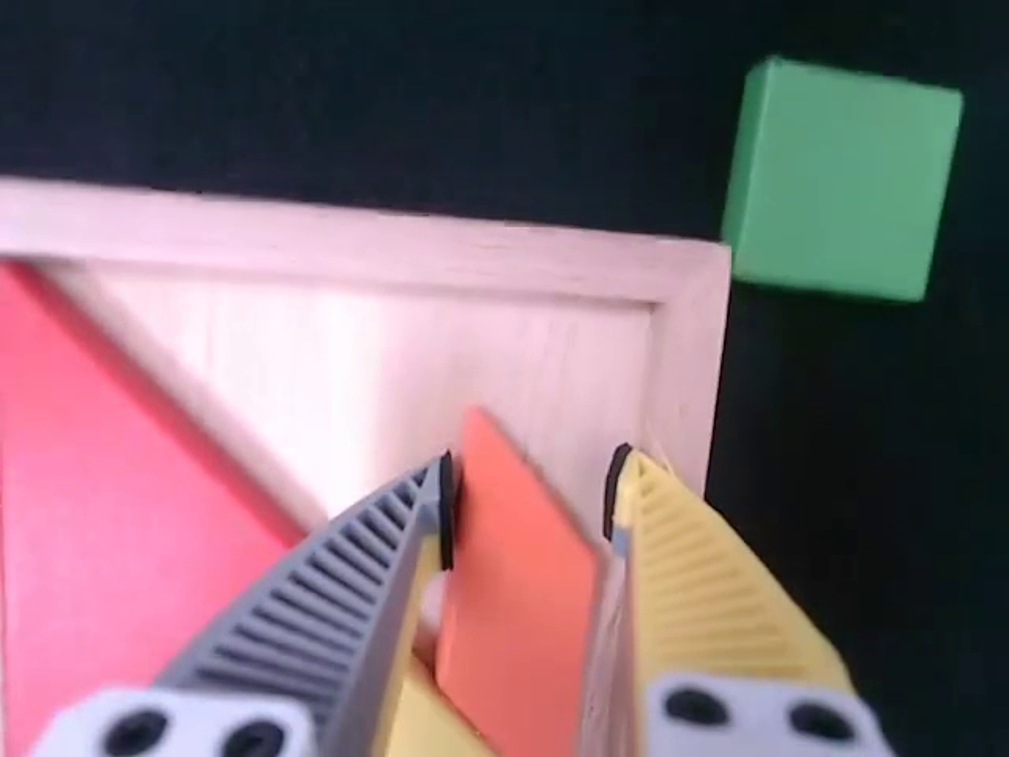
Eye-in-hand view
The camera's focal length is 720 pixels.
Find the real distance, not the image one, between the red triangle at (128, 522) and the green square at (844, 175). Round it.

5 inches

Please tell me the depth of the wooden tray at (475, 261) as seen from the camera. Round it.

5 inches

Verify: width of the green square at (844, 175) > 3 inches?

nope

